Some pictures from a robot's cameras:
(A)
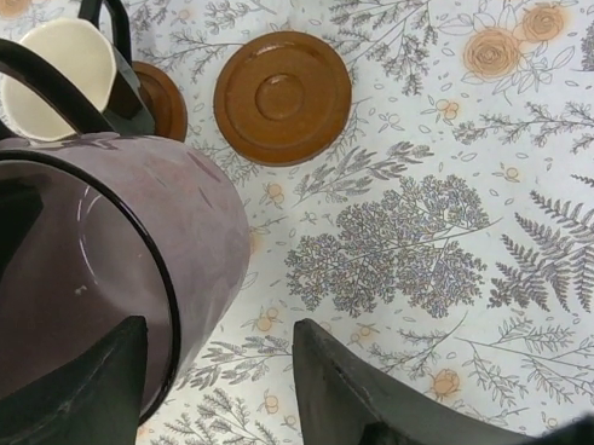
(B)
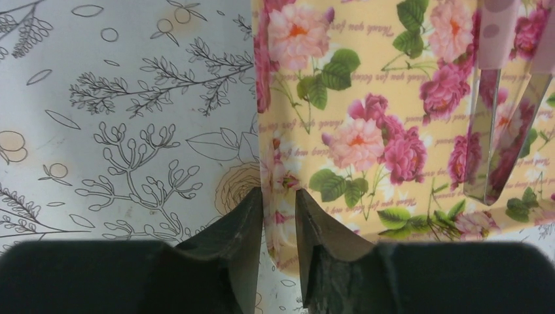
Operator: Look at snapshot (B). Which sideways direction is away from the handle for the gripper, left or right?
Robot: Left.
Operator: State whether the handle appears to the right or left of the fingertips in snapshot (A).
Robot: Left.
